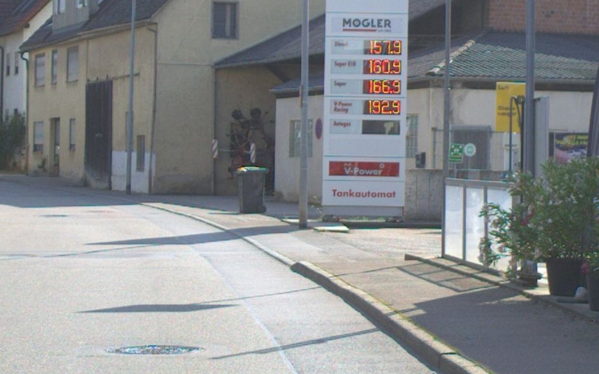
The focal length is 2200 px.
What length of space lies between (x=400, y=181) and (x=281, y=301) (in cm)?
2293

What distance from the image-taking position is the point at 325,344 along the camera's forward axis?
1745 centimetres

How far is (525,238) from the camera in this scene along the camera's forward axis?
67.8 feet

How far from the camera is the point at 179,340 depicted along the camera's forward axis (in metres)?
17.6

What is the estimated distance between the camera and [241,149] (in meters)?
72.2

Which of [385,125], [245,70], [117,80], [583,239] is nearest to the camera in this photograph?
[583,239]

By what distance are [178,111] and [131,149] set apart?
244 inches

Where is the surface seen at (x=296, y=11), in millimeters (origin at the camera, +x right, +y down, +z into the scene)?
(-115, -5798, 72769)

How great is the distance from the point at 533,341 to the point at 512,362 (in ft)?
4.83

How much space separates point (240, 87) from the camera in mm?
72251

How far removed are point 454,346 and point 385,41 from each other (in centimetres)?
2899

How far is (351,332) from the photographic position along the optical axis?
60.8ft

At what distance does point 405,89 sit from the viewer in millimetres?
44858

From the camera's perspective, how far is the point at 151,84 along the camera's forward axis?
75129 mm

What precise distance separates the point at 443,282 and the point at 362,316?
125 inches

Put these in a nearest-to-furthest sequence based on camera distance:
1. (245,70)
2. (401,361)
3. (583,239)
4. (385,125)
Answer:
(401,361) → (583,239) → (385,125) → (245,70)

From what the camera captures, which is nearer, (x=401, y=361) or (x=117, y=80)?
(x=401, y=361)

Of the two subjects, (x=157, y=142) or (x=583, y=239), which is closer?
(x=583, y=239)

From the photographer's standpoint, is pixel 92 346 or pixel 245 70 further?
pixel 245 70

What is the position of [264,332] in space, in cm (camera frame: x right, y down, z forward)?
(-30, 121, 1843)

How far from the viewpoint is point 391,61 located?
147 ft

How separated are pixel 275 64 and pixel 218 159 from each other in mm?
3684

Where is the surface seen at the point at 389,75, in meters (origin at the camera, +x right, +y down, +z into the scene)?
(1.84, -2.27, 44.82)
